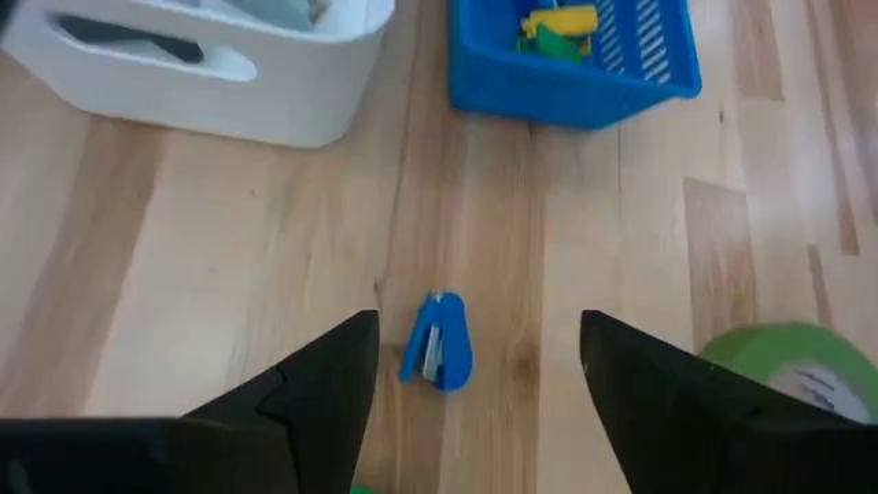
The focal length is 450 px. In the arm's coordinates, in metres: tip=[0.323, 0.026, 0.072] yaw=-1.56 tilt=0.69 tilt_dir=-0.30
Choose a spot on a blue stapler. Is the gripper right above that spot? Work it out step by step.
Blue stapler: at (438, 342)
Going straight down, the gripper lands at: (422, 353)
Offset right in the picture ≈ 0.006 m
Offset up in the picture ≈ 0.005 m
Picture right, in the arm's axes = (cos(yaw), sin(yaw)) = (cos(-1.56), sin(-1.56)) = (0.011, -1.000)
Picture up, in the arm's axes = (-sin(yaw), cos(yaw)) = (1.000, 0.011)
Move = offset right * picture right + offset up * picture up = 0.006 * (0.011, -1.000) + 0.005 * (1.000, 0.011) = (0.005, -0.006) m
New position = tip + move = (0.323, 0.026) + (0.005, -0.006) = (0.328, 0.020) m
Length of the move = sqrt(0.005^2 + (-0.006)^2) = 0.008 m
Lined up (within 0.02 m)? 0.008 < 0.02, so yes
